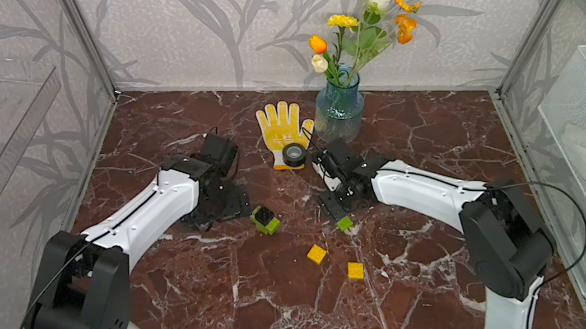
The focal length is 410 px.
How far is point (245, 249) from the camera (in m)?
0.927
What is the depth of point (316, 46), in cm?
92.0
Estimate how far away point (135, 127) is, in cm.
115.0
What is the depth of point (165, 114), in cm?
118.1
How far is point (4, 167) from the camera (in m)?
0.647
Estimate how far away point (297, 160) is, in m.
1.046
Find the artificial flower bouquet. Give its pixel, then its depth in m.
(357, 44), 0.968 m
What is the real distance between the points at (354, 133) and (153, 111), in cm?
57.9
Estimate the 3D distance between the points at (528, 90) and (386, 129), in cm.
42.5
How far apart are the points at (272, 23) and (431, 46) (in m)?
0.455
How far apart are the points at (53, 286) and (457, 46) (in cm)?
110.2
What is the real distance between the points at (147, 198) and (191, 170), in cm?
9.3
